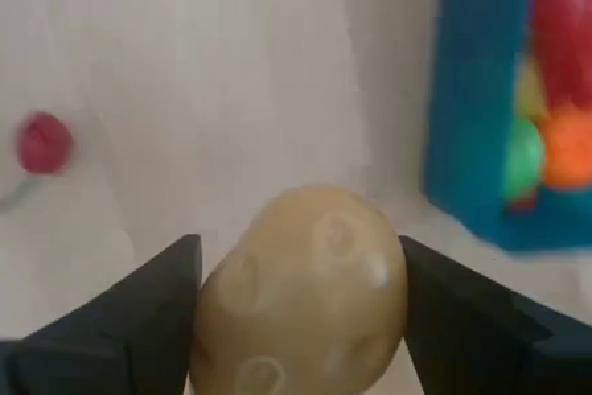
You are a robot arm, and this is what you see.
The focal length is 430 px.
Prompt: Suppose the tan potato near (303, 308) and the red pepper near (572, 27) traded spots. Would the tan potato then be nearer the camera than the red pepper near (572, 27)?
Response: No

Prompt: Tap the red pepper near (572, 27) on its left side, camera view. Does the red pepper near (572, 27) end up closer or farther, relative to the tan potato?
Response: Farther

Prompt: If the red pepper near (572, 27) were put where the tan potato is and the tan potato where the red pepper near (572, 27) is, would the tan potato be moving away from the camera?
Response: Yes

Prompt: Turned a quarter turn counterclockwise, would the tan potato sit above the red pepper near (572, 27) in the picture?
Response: No

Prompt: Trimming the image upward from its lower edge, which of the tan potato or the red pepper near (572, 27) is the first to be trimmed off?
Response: The tan potato

